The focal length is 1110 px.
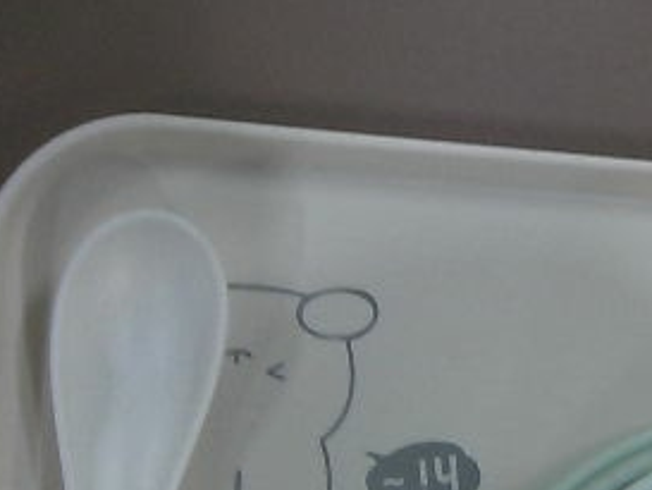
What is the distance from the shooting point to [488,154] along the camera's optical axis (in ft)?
0.928

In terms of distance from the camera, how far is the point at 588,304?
0.951 ft

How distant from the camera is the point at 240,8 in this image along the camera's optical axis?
0.275 m

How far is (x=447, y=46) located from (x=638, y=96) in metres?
0.056

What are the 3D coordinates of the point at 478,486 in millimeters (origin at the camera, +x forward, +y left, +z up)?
(284, -39, -61)

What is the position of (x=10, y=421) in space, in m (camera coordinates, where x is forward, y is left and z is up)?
(0.259, 0.068, -0.038)

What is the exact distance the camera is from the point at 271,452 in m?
0.275

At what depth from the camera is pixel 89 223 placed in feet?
0.861

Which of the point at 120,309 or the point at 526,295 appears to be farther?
the point at 526,295

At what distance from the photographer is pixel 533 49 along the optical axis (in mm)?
289

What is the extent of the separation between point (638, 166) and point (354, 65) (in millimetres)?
81

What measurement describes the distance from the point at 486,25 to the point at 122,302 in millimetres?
115

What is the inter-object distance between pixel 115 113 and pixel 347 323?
75 millimetres

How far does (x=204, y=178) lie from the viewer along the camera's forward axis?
0.888 feet

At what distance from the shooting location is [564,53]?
0.290 meters

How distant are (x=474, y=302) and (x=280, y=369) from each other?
0.169 feet

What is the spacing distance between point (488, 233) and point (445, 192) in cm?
1.6

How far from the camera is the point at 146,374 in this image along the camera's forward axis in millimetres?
257

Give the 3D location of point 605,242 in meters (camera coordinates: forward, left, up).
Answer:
(0.290, -0.074, 0.000)
